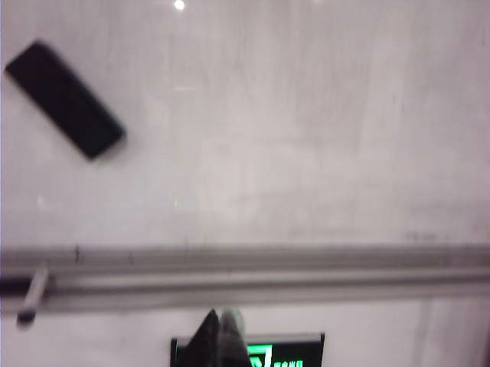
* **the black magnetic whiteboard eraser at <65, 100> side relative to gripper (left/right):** left
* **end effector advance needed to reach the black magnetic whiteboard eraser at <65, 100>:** 29.8 centimeters
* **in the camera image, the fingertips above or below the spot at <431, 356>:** above
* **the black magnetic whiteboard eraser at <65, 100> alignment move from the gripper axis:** left 19.3 centimeters, down 3.9 centimeters
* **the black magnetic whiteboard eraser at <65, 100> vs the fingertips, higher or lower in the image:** higher
